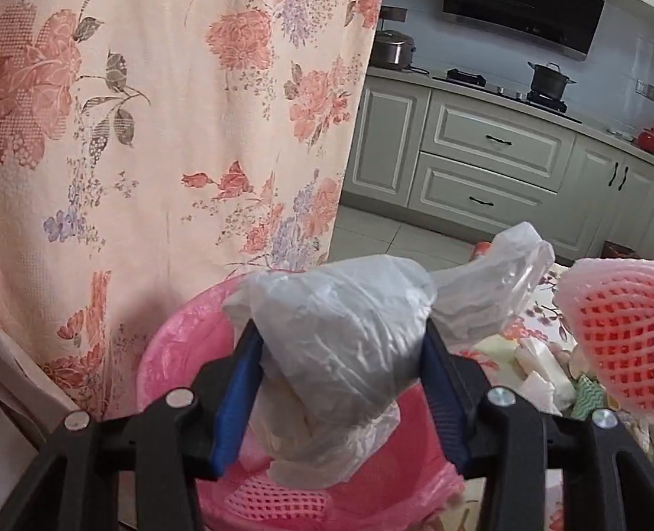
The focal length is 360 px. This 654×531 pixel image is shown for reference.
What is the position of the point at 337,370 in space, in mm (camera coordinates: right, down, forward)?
(3, 30, 102)

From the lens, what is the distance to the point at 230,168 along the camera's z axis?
14.86 inches

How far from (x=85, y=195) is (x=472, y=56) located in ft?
7.306

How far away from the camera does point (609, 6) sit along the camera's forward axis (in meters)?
1.238

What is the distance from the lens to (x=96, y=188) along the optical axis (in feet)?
0.765

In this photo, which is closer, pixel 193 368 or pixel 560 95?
pixel 193 368

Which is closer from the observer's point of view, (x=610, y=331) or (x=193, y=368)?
(x=610, y=331)

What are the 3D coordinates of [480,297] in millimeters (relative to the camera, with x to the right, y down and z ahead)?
(57, 13, 127)

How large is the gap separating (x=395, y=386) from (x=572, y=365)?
1.213 feet

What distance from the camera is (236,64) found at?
312 mm

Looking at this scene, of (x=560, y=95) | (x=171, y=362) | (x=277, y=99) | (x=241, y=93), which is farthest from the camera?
(x=560, y=95)

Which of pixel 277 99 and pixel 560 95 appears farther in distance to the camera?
pixel 560 95

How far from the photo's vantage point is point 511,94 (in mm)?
1469

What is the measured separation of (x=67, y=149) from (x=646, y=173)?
6.849 feet

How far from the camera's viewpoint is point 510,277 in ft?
0.410

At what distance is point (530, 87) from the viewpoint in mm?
1563

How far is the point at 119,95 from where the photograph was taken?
221mm

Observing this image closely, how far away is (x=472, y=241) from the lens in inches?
72.52

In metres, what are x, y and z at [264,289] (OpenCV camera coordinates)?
(-0.019, 0.007, 0.110)

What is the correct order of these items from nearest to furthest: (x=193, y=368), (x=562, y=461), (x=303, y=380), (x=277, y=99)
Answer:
(x=562, y=461) < (x=303, y=380) < (x=193, y=368) < (x=277, y=99)

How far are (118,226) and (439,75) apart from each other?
1.938m

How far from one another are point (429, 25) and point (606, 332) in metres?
2.263

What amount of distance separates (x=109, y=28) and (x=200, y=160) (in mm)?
170
